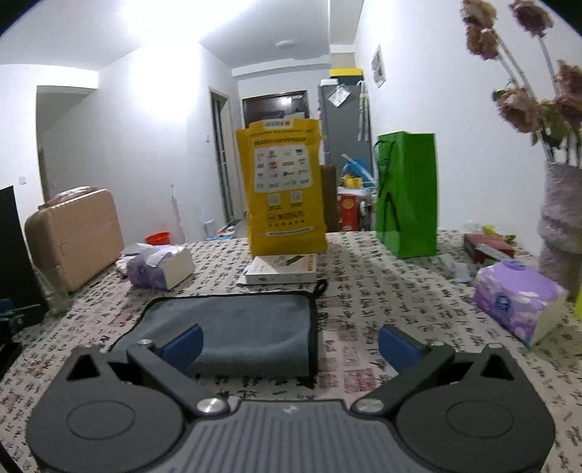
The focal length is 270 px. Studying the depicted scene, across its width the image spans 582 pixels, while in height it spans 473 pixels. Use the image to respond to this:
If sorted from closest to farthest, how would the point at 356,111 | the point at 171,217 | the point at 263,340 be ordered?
the point at 263,340 → the point at 356,111 → the point at 171,217

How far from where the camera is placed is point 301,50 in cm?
327.4

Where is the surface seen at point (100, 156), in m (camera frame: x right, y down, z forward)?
(-2.485, -1.362, 2.652)

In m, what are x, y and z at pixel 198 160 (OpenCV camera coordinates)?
(-1.117, -1.205, 2.916)

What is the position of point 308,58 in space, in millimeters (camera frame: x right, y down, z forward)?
(264, -3439, 3621)

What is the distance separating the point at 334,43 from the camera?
9.213 ft

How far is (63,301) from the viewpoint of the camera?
456 mm

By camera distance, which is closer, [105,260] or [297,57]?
[105,260]

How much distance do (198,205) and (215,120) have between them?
4.797ft

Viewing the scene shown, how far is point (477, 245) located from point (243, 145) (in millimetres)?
573

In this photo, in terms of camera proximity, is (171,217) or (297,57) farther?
(297,57)

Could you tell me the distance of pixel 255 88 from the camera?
4106 mm

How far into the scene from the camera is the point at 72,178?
9.013ft

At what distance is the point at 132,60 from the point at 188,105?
1.10 m

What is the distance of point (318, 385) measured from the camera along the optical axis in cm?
27.3

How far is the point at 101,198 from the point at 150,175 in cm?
248.2

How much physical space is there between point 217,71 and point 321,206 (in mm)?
3993

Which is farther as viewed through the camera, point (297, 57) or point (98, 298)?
point (297, 57)

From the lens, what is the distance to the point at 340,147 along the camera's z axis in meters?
2.91

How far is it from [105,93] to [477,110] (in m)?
3.85

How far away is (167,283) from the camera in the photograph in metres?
0.51

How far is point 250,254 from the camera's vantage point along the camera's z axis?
67.4 centimetres

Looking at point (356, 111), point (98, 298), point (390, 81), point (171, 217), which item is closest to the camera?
point (98, 298)
